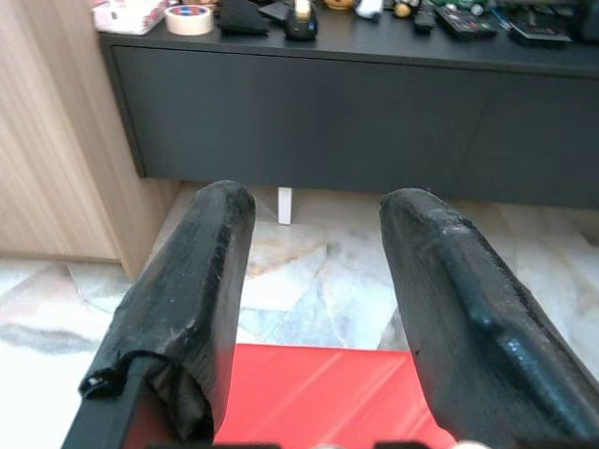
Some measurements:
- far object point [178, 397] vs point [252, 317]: point [252, 317]
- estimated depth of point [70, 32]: 66.0 centimeters
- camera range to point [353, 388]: 37.3 centimeters
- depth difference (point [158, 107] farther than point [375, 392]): 45.1 centimeters
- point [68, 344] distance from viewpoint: 85.6 centimeters
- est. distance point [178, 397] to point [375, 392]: 34.1 centimeters
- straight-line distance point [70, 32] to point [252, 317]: 67.6 centimeters
